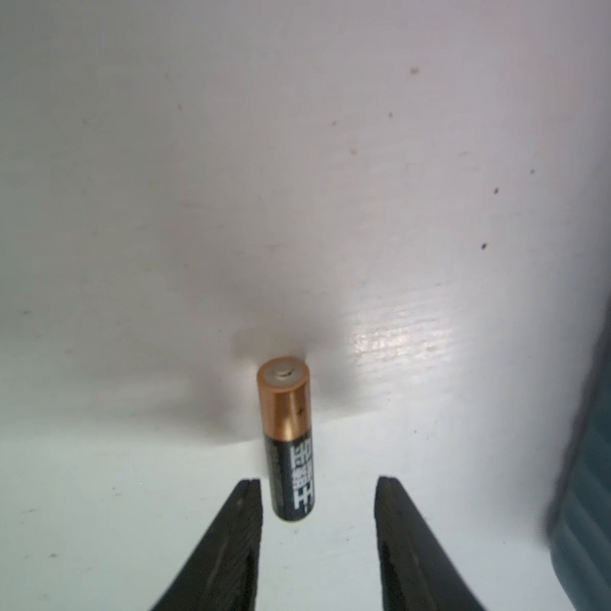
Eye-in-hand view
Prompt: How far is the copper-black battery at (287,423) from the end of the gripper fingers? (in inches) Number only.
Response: 0.9

